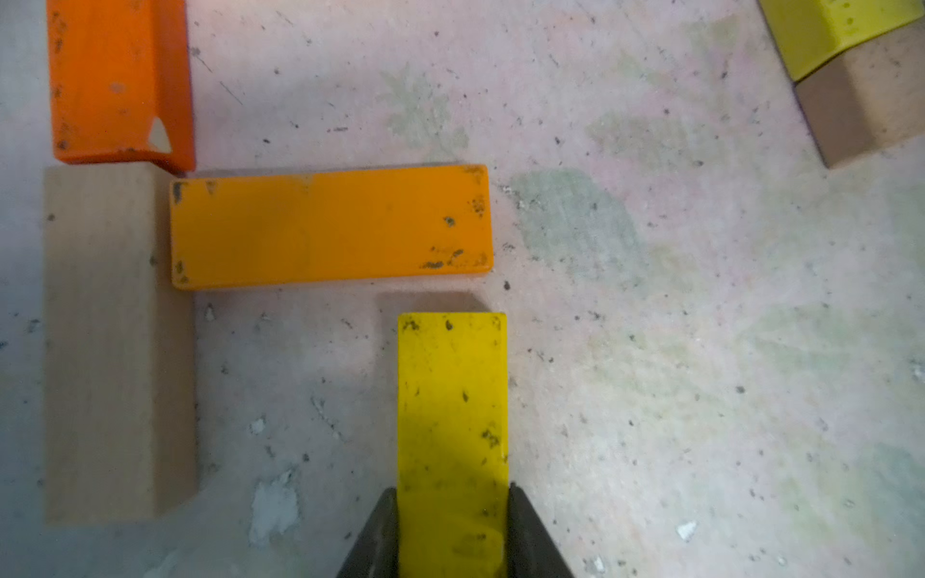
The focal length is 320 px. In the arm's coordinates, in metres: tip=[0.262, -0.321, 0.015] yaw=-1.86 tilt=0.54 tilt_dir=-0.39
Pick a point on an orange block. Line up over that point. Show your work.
Orange block: at (117, 43)
Where the gripper would land: (452, 491)
Gap right in the picture ≈ -0.090 m
Gap up in the picture ≈ 0.116 m
Picture right, in the arm's axes = (cos(yaw), sin(yaw)) = (cos(-1.86), sin(-1.86)) = (-0.285, -0.958)
Picture up, in the arm's axes = (-sin(yaw), cos(yaw)) = (0.958, -0.285)
Move = gap right × picture right + gap up × picture up = -0.090 × (-0.285, -0.958) + 0.116 × (0.958, -0.285) = (0.137, 0.053) m
New position = tip + move = (0.262, -0.321) + (0.137, 0.053) = (0.399, -0.268) m
Distance to move = √(0.137² + 0.053²) = 0.147 m
Already lined up (within 0.02 m)? 0.147 ≥ 0.02, so no
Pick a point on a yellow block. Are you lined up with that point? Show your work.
Yellow block: at (451, 346)
Where the gripper would land: (452, 491)
Gap right in the picture ≈ -0.002 m
Gap up in the picture ≈ 0.040 m
Picture right, in the arm's axes = (cos(yaw), sin(yaw)) = (cos(-1.86), sin(-1.86)) = (-0.285, -0.958)
Picture up, in the arm's axes = (-sin(yaw), cos(yaw)) = (0.958, -0.285)
Move = gap right × picture right + gap up × picture up = -0.002 × (-0.285, -0.958) + 0.040 × (0.958, -0.285) = (0.039, -0.009) m
New position = tip + move = (0.262, -0.321) + (0.039, -0.009) = (0.301, -0.330) m
Distance to move = √(0.039² + (-0.009)²) = 0.040 m
Lined up (within 0.02 m)? 0.040 ≥ 0.02, so no
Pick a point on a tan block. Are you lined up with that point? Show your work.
Tan block: at (120, 372)
Where the gripper would land: (452, 491)
Gap right in the picture ≈ -0.087 m
Gap up in the picture ≈ 0.035 m
Picture right, in the arm's axes = (cos(yaw), sin(yaw)) = (cos(-1.86), sin(-1.86)) = (-0.285, -0.958)
Picture up, in the arm's axes = (-sin(yaw), cos(yaw)) = (0.958, -0.285)
Move = gap right × picture right + gap up × picture up = -0.087 × (-0.285, -0.958) + 0.035 × (0.958, -0.285) = (0.058, 0.073) m
New position = tip + move = (0.262, -0.321) + (0.058, 0.073) = (0.320, -0.248) m
Distance to move = √(0.058² + 0.073²) = 0.093 m
Lined up (within 0.02 m)? 0.093 ≥ 0.02, so no
